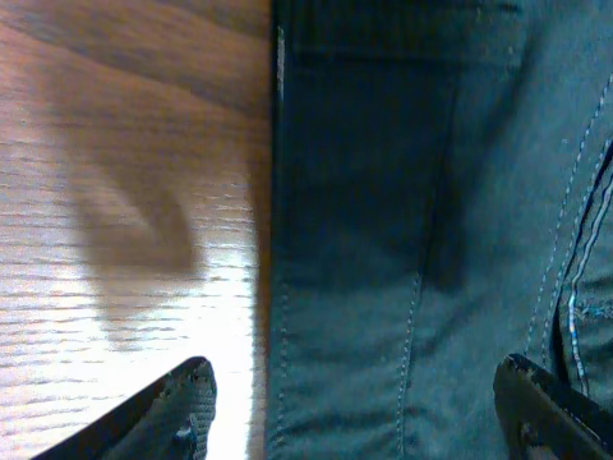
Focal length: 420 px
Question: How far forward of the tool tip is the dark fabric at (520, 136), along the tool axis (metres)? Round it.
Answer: 0.07

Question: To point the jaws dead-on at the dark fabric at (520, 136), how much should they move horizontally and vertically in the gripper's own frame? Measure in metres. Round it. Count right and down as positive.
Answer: (+0.05, -0.04)

